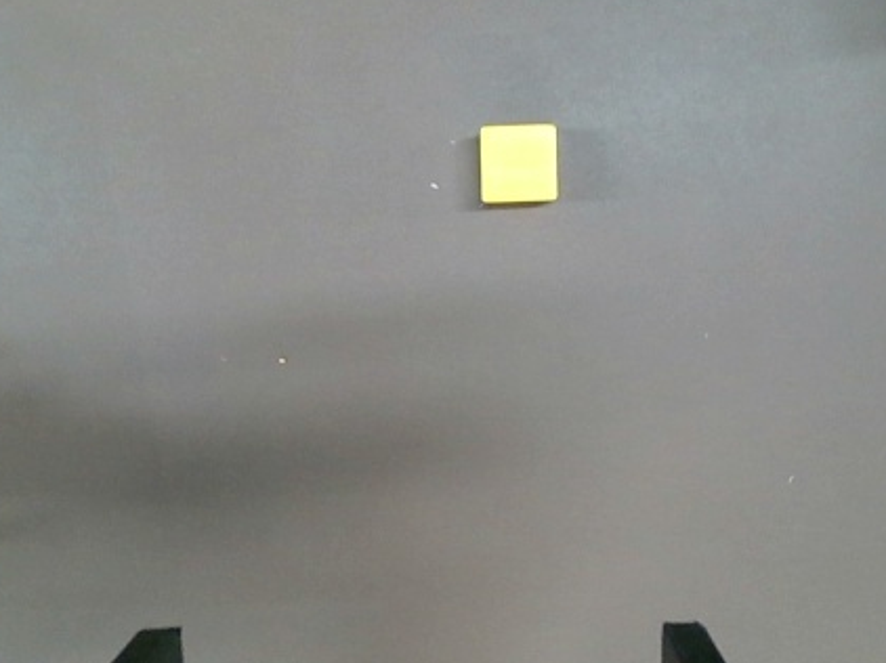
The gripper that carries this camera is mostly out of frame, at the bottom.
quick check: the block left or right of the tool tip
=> right
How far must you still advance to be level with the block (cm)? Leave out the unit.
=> 39.2
